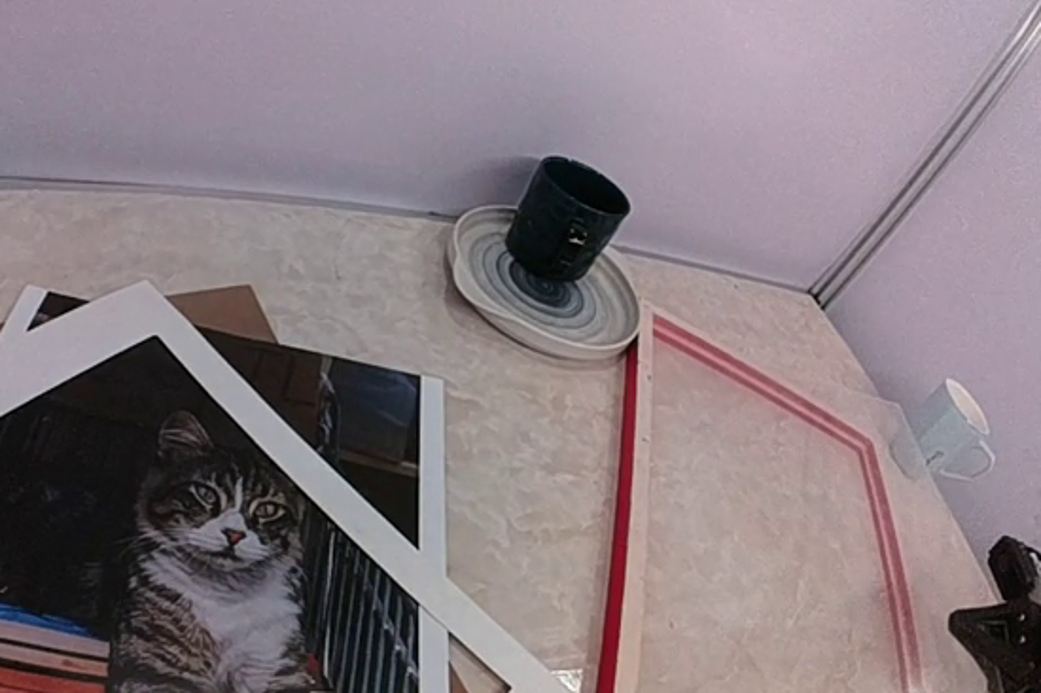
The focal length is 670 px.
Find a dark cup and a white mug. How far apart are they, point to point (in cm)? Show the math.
Dark cup: pixel (570, 213), depth ≈ 52.8 cm
White mug: pixel (949, 425), depth ≈ 60.8 cm
Offset in the image plane ≈ 49.0 cm
Depth offset = 60.8 − 52.8 = 8.0 cm
Total distance = √(offset in the image plane² + depth offset²) = √(49.0² + 8.0²) = 49.6 cm
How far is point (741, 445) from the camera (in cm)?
56.8
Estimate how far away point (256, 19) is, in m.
0.430
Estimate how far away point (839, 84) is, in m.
0.609
